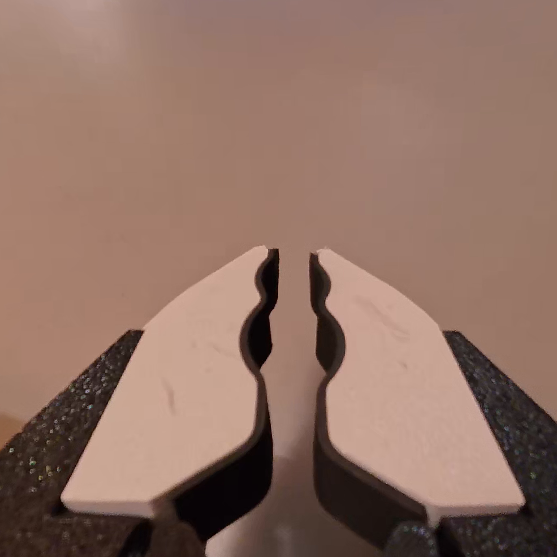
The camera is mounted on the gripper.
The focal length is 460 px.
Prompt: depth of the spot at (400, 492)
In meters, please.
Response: 0.063

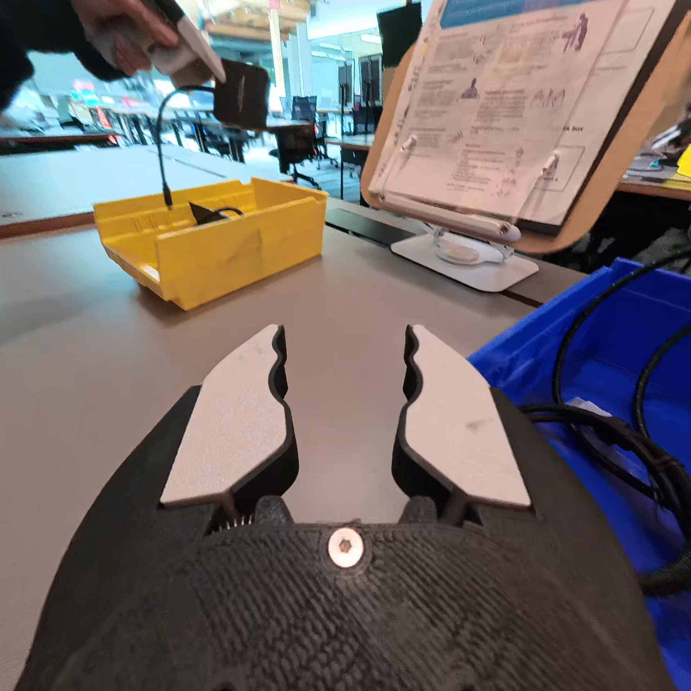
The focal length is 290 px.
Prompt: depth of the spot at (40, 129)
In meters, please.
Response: 2.149

